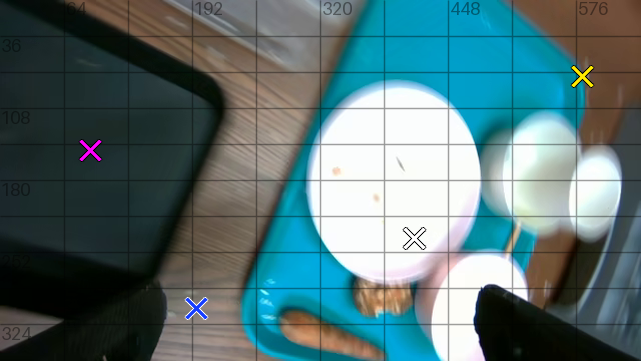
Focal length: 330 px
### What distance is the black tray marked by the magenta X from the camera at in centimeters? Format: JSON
{"answer_cm": 24}

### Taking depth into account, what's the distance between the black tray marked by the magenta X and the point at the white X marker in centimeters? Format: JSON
{"answer_cm": 29}

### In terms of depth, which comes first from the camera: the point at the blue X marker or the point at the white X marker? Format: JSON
{"answer": "point at the blue X marker"}

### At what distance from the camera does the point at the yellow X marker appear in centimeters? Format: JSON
{"answer_cm": 42}

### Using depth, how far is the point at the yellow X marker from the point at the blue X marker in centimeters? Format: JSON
{"answer_cm": 53}

